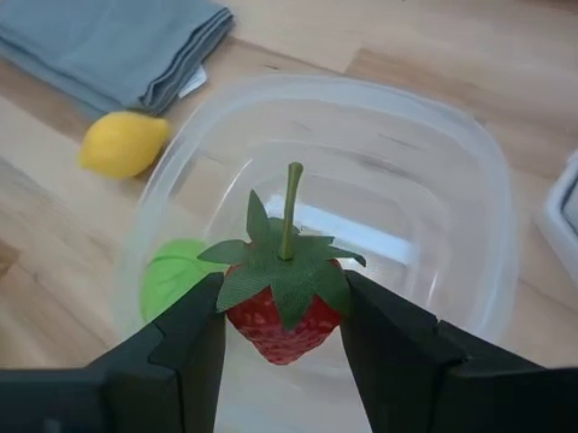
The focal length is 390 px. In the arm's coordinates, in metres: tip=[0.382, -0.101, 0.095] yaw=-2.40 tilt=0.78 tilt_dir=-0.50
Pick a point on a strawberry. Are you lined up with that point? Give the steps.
Strawberry: pixel (282, 302)
Going straight down, the gripper lands at: (282, 284)
Gap right in the picture: about 0.003 m
Gap up in the picture: about -0.007 m
Picture right, in the arm's axes = (cos(yaw), sin(yaw)) = (cos(-2.40), sin(-2.40)) = (-0.737, -0.675)
Picture up, in the arm's axes = (-sin(yaw), cos(yaw)) = (0.675, -0.737)
Move = gap right * picture right + gap up * picture up = 0.003 * (-0.737, -0.675) + (-0.007) * (0.675, -0.737) = (-0.007, 0.003) m
Target = tip + move = (0.382, -0.101) + (-0.007, 0.003) = (0.375, -0.098) m
Distance to move = sqrt((-0.007)^2 + 0.003^2) = 0.008 m
Lined up (within 0.02 m)? 0.008 < 0.02, so yes
